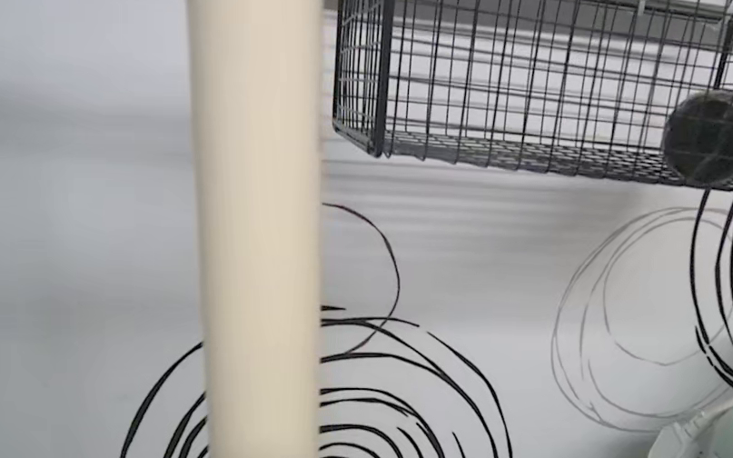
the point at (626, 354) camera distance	50 cm.
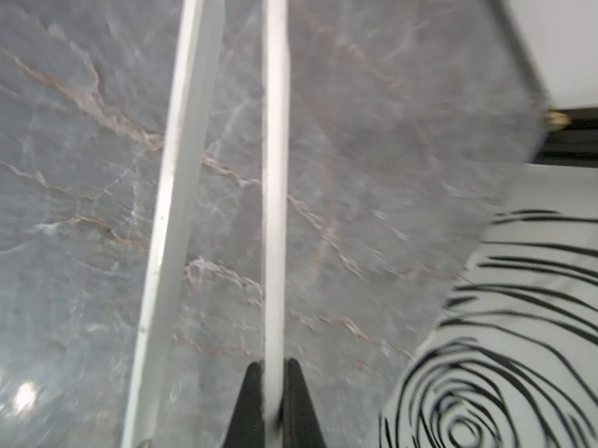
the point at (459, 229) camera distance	19 cm.
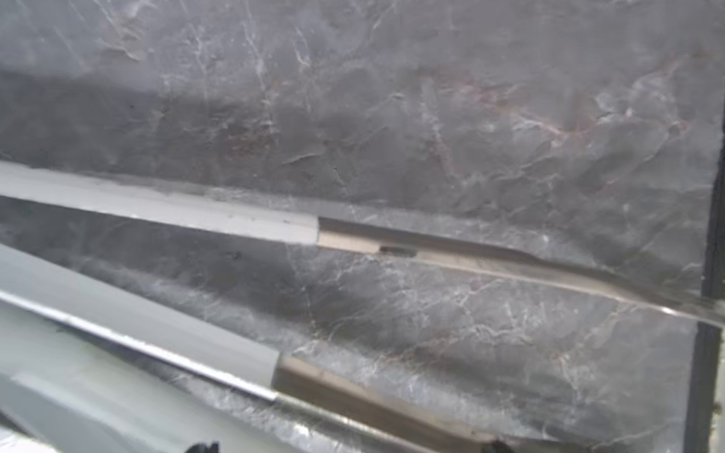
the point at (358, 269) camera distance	15 cm.
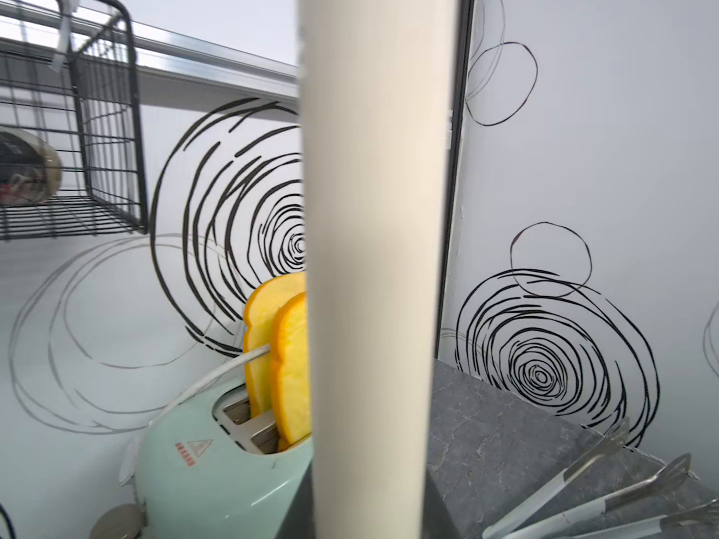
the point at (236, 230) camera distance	39 cm.
